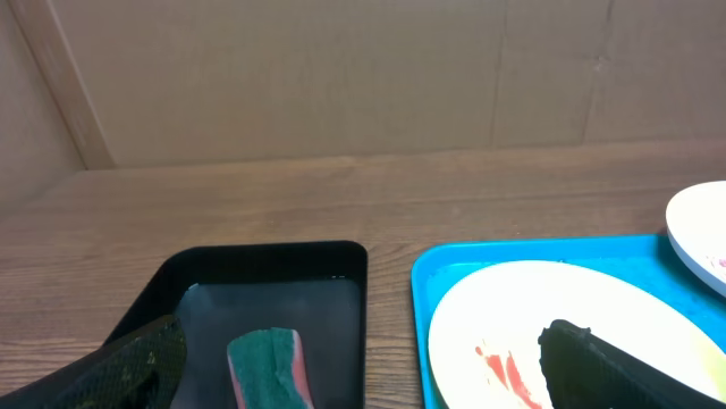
> Estimate the straight-line distance from the gripper tips to the rimmed plate at pixel x=497, y=308. Report lengths in cm. Reply in plain English.
About 23.5 cm from the rimmed plate at pixel x=497, y=308.
> Is the sponge at pixel x=266, y=359 right of the gripper or left of it? Reply in plain English.
Confirmed: left.
> If the gripper moves 5.2 cm in the direction it points, is it still short of the sponge at pixel x=266, y=359, or not? Answer yes or no.
yes
> wrist cam: the sponge at pixel x=266, y=359 above or below the jaws' center line, how far
Report lengths in cm. Reply in plain English.
Just 13.0 cm down.
